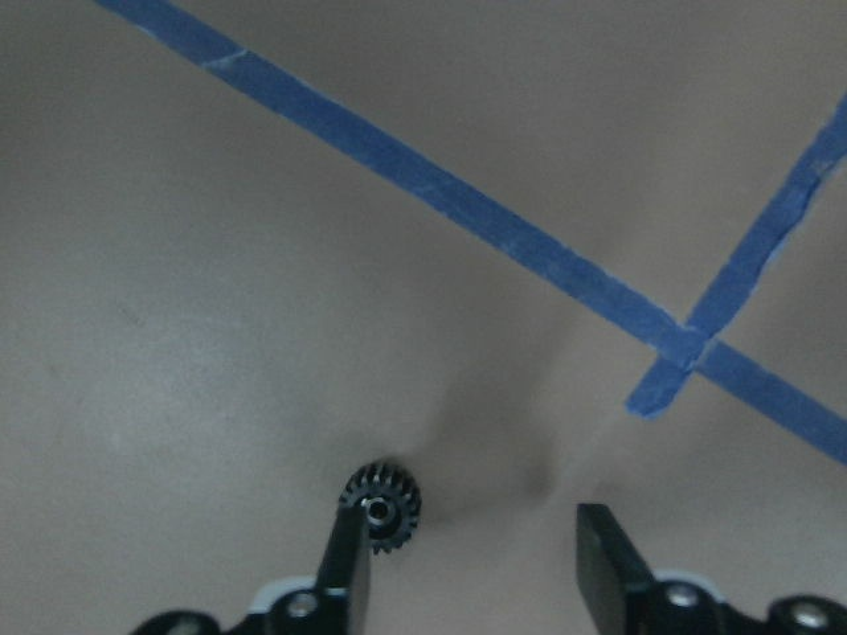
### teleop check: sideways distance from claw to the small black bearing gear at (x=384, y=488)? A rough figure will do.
Left 1 in.

